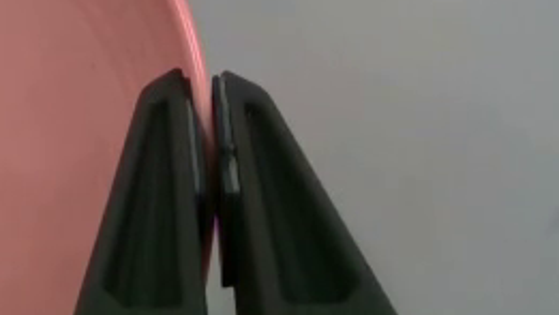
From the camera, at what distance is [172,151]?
0.10 meters

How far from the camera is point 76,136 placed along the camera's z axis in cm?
14.2

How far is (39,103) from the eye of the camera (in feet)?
0.47

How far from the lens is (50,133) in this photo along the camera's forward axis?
14.4 centimetres

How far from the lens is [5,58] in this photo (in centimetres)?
14.6

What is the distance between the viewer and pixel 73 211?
0.473ft

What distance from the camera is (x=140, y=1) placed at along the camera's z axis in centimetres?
12.8

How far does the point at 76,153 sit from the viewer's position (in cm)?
14.2
